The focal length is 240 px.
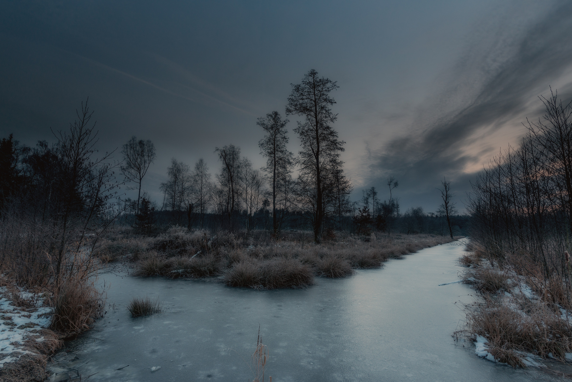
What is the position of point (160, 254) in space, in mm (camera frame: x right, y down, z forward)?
(-5379, 2701, 10383)

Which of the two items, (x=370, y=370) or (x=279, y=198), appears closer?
(x=370, y=370)

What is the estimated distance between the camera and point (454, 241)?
31.3m

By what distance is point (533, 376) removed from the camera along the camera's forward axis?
2.62 meters

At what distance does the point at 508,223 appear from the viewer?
27.3 ft

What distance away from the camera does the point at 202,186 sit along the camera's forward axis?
29.4m

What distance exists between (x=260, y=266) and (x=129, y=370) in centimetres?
535

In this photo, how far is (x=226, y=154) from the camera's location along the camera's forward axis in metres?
23.9

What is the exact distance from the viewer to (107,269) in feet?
30.4

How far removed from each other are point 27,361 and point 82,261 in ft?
7.84

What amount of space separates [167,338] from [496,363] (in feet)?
14.2

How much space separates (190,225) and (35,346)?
861 inches

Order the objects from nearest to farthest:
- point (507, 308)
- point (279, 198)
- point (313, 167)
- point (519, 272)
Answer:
point (507, 308), point (519, 272), point (313, 167), point (279, 198)

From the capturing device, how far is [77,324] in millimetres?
3744

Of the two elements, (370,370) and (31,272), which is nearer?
(370,370)

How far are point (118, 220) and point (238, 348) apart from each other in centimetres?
388

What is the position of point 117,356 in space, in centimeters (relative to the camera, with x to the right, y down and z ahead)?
(-209, 206, 302)

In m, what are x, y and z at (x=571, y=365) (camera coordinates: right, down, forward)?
(3.29, 2.01, 2.80)

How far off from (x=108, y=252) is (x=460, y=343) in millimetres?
13683

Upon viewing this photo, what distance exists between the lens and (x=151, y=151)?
81.7 feet

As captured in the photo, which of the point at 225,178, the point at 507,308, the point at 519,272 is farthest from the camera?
the point at 225,178

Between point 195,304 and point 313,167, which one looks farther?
point 313,167

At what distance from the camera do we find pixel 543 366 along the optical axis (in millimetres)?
2807
